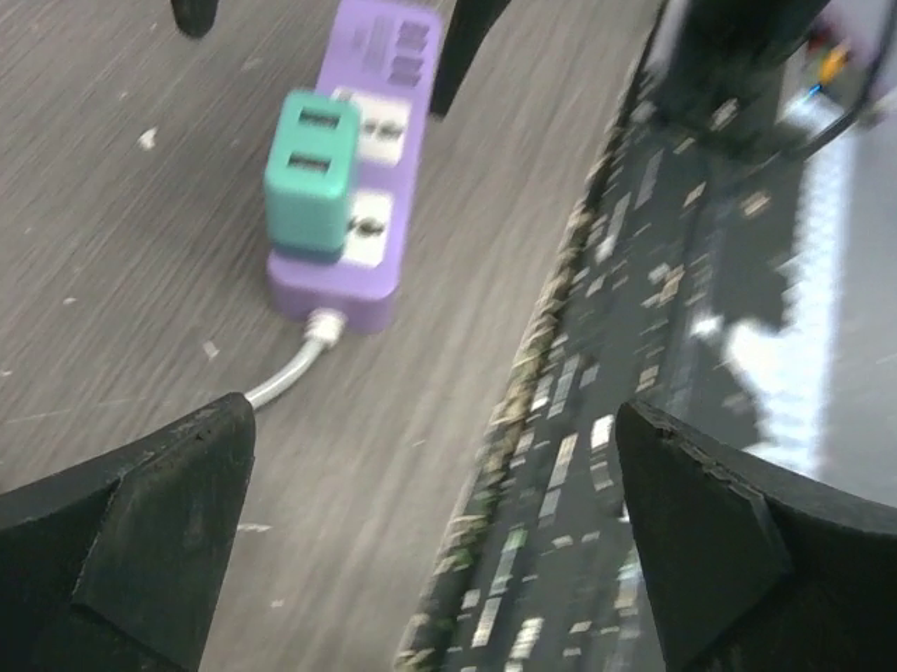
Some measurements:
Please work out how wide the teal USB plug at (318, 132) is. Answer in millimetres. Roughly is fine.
27 millimetres
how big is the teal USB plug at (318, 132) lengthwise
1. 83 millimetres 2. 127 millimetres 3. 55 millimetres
3
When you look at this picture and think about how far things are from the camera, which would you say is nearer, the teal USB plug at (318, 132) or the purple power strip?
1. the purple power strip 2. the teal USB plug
2
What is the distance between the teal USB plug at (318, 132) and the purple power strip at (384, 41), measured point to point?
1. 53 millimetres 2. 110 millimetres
2
